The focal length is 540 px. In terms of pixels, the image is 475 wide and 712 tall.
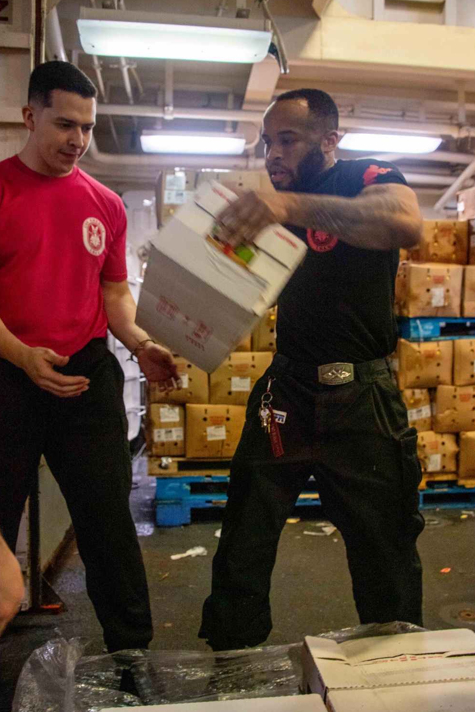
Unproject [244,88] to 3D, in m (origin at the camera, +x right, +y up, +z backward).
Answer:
(0.07, 2.72, -5.50)

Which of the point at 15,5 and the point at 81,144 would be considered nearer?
the point at 81,144

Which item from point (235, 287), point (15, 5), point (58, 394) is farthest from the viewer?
point (15, 5)

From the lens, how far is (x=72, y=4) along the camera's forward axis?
3687mm

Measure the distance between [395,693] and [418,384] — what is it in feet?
10.7

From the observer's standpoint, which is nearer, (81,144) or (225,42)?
(81,144)

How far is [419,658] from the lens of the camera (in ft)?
3.74

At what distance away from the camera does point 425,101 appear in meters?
5.36

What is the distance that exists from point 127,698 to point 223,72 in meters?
5.41

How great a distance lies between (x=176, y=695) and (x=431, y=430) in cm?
332

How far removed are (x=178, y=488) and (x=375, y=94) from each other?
4.07m

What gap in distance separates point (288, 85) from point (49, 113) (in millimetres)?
4086

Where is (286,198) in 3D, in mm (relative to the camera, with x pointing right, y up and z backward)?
(107, 342, -1175)

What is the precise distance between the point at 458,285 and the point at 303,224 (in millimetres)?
3248

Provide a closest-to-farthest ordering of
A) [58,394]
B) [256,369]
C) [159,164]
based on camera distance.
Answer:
[58,394], [256,369], [159,164]

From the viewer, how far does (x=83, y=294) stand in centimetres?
171

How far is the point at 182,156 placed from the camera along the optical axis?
250 inches

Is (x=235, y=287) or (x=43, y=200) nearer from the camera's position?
(x=235, y=287)

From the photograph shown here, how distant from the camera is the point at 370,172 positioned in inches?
56.0

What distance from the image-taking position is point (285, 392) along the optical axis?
1596 millimetres

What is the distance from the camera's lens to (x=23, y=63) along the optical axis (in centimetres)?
237

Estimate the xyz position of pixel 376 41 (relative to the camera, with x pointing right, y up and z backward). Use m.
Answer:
(1.06, 2.39, -4.10)

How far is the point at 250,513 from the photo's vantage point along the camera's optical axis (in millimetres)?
1541
